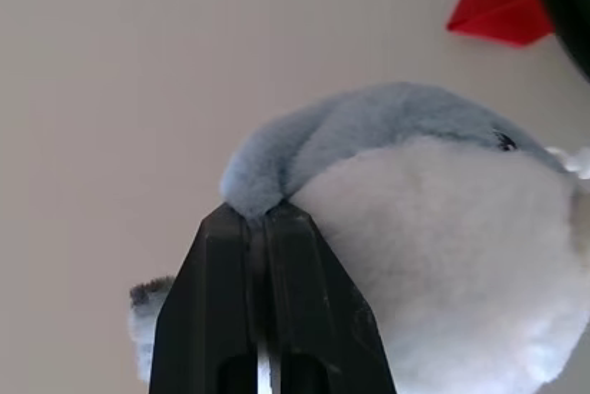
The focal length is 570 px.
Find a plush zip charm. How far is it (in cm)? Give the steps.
Location: (464, 231)
Edges: (386, 86), (585, 325)
Span in the image = sqrt((585 - 386)**2 + (325 - 86)**2) = 311 px
Physical span ~ 6.1 cm
Depth = focal length * physical span / span in the image = 570 * 6.1 / 311 = 11.2 cm
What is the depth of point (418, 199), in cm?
11.1
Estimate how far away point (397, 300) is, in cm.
10.7
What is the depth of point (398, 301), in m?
0.107
